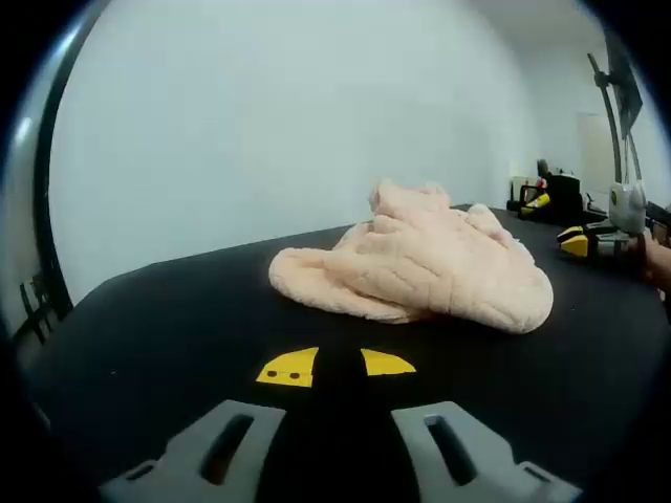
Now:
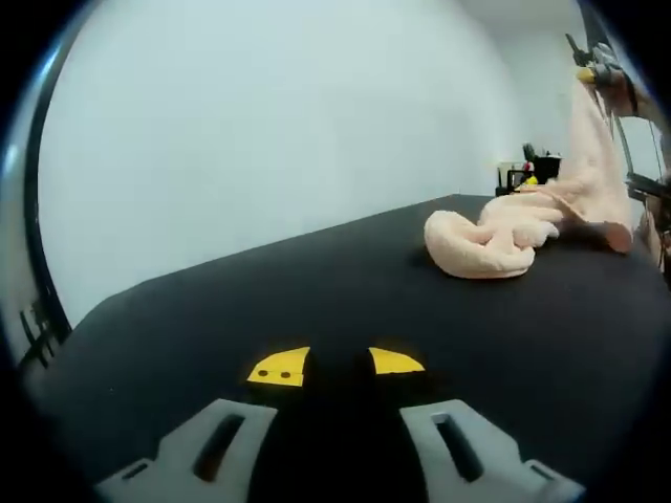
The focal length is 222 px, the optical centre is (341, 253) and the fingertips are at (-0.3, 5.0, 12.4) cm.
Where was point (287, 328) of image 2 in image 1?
[297, 328]
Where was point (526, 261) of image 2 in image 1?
[531, 279]
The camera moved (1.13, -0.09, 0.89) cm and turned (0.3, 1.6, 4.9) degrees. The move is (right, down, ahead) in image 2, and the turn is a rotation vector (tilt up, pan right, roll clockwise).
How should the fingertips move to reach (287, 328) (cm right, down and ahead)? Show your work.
Match in image 1: (297, 328)
Lens distortion: too large to triangulate
Depth ≈ 16.4 cm
Right of the camera ≈ -4.2 cm
Down from the camera ≈ 5.9 cm
From the fingertips = (right, down, depth) − fingertips = (-4.2, 5.9, 16.4) − (-0.3, 5.0, 12.4) = (-3.9, 0.9, 4.0) cm
If I closed now, would that point be between the fingertips? no
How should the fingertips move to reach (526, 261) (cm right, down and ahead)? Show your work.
Match in image 1: (531, 279)
Lens distortion: too large to triangulate
Depth ≈ 16.1 cm
Right of the camera ≈ 18.3 cm
Down from the camera ≈ 0.8 cm
From the fingertips = (right, down, depth) − fingertips = (18.3, 0.8, 16.1) − (-0.3, 5.0, 12.4) = (18.6, -4.2, 3.7) cm
If I closed now, would that point be between the fingertips? no
